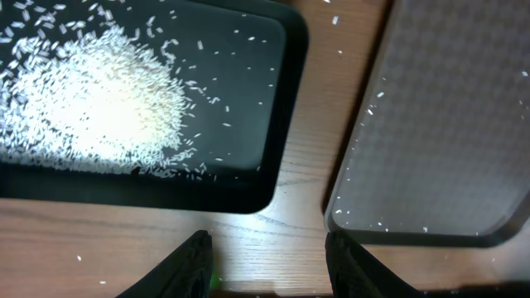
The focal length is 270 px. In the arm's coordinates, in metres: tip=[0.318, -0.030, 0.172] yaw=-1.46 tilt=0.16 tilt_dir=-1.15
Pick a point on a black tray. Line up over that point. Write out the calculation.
Black tray: at (249, 146)
Going straight down, the gripper lands at: (237, 111)
Offset right in the picture ≈ 0.010 m
Offset up in the picture ≈ -0.037 m
Picture right, in the arm's axes = (cos(yaw), sin(yaw)) = (cos(-1.46), sin(-1.46)) = (0.111, -0.994)
Picture up, in the arm's axes = (-sin(yaw), cos(yaw)) = (0.994, 0.111)
Move = offset right × picture right + offset up × picture up = 0.010 × (0.111, -0.994) + (-0.037) × (0.994, 0.111) = (-0.036, -0.014) m
New position = tip + move = (0.318, -0.030) + (-0.036, -0.014) = (0.282, -0.044) m
Distance to move = √((-0.036)² + (-0.014)²) = 0.039 m
Already lined up (within 0.02 m)? 0.039 ≥ 0.02, so no
